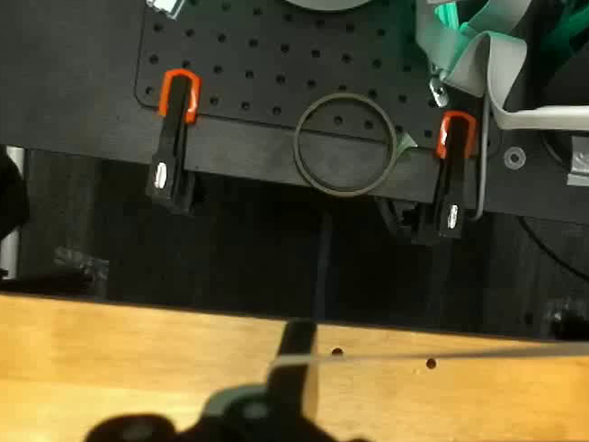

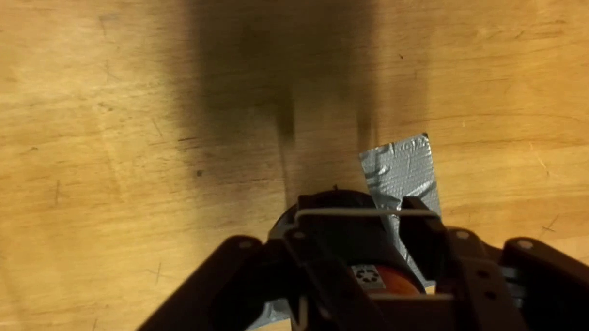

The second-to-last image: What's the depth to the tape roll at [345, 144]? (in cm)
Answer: 59.3 cm
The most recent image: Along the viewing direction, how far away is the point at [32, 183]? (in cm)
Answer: 22.4 cm
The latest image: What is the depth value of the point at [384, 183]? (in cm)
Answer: 24.5 cm
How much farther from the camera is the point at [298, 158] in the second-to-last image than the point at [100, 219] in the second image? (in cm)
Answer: 34.5 cm
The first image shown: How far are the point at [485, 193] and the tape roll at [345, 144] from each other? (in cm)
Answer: 13.5 cm
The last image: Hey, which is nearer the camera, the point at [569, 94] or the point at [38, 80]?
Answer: the point at [38, 80]
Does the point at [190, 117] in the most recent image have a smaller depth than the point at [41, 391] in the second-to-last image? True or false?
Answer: true
